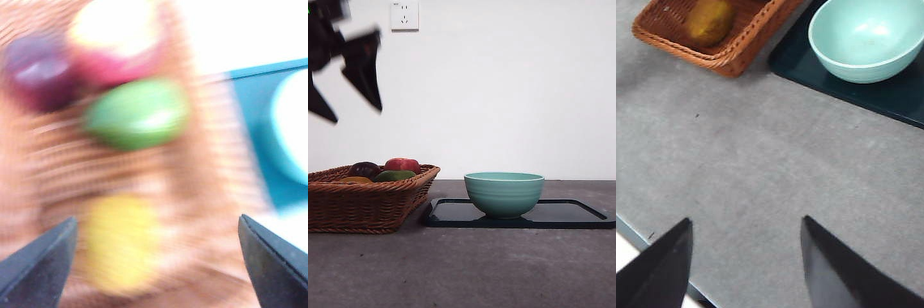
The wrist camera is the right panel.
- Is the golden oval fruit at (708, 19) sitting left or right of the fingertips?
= left
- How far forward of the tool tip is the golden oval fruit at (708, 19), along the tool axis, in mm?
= 403
